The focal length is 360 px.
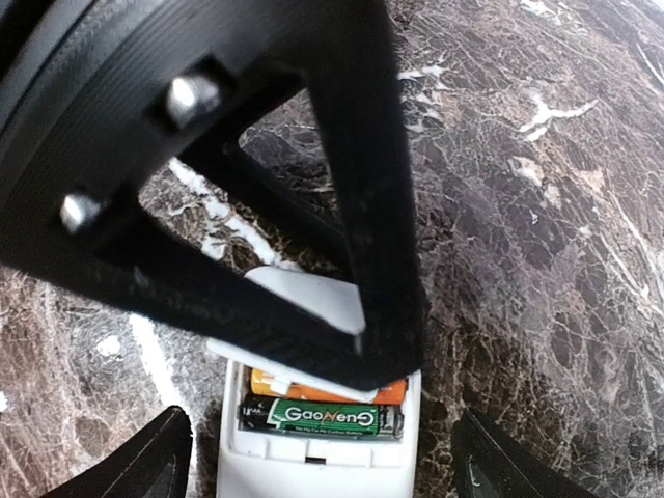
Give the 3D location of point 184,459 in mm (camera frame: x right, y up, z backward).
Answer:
(-41, -61, -87)

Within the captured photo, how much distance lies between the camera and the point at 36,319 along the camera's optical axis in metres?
0.118

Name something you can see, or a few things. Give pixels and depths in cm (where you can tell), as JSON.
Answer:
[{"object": "white remote control", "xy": [311, 467], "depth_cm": 8.3}, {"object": "orange battery", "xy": [389, 393]}]

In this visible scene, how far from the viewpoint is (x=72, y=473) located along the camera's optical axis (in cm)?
9.4

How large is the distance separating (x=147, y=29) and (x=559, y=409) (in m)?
0.141

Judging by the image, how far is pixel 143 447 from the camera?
0.068m

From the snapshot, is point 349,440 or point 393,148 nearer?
point 393,148

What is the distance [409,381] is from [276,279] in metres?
0.051

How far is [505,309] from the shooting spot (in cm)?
10.9

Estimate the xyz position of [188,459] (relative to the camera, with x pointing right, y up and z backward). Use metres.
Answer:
(-0.040, -0.063, -0.089)

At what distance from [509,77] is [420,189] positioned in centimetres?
9.1

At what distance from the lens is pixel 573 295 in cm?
10.8

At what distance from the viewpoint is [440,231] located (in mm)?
121

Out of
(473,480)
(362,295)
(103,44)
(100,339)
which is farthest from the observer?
(100,339)

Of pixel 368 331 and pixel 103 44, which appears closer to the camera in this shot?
pixel 103 44

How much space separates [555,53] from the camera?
158mm

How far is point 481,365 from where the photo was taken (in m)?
0.103
